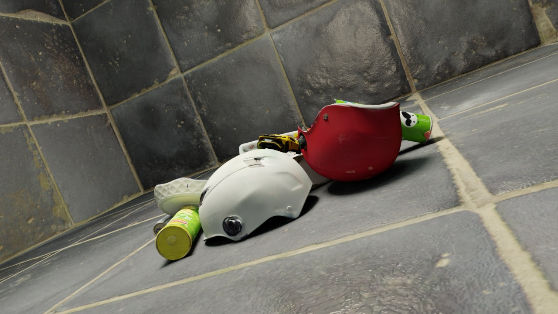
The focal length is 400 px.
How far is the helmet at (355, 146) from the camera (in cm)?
84.4
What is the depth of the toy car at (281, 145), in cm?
91.9
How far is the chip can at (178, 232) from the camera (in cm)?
89.4
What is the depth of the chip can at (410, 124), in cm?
96.1
